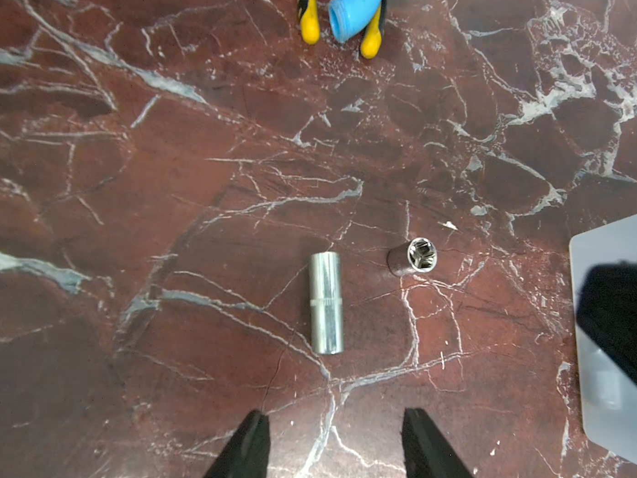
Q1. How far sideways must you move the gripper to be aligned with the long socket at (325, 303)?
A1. Left: 4 millimetres

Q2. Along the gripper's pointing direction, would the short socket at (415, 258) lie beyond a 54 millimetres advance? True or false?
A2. True

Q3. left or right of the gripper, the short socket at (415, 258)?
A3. Right

